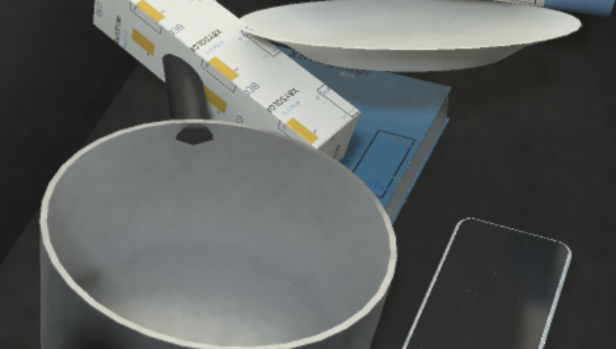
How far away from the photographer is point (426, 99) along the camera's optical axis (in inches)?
28.47

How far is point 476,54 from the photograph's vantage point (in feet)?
1.767

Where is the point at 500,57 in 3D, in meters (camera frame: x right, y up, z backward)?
(0.106, 0.065, -0.565)

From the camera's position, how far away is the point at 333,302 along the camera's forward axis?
0.564 m

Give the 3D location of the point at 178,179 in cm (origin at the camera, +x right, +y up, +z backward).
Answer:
(-7.2, -0.3, -56.2)

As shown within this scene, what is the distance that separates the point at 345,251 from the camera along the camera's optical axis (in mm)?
545

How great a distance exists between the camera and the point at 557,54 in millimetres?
811

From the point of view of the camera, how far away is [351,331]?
17.47 inches

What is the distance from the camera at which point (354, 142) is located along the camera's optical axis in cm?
69.0

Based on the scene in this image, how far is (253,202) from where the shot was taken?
573 mm

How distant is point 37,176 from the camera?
2.230ft

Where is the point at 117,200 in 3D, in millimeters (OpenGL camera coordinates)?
(-104, -14, -547)
